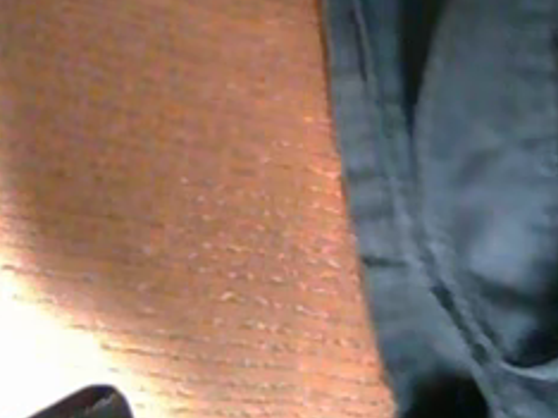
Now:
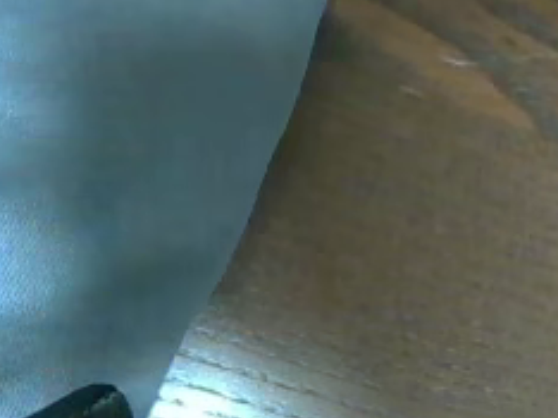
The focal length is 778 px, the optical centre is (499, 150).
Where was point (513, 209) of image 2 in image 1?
[212, 62]
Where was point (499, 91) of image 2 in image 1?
out of view
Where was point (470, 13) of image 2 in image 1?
out of view
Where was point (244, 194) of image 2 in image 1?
out of view
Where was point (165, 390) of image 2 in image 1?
out of view
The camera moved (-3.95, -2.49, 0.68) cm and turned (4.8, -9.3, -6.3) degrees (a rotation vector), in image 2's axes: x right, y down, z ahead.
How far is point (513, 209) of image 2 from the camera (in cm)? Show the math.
Match in image 1: (212, 62)
Lens distortion: small
Corrected for the turn = (212, 62) rotated by (-4.8, 9.3, 6.3) degrees = (357, 107)
Shift in x = 357 - 513 = -156 px
Pixels from centre = 357 - 499 = -142 px
Depth = (focal length * move right - pixels from centre * move ahead) / shift = (778 * (-3.95) - (-142) * 0.68) / (-156) = (-3073.1 - (-96.56)) / (-156) = -2976.54 / (-156) = 19.1 cm
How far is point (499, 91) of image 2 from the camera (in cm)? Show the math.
Match in image 1: out of view, so can't triangulate
Depth by eye: about 18.8 cm
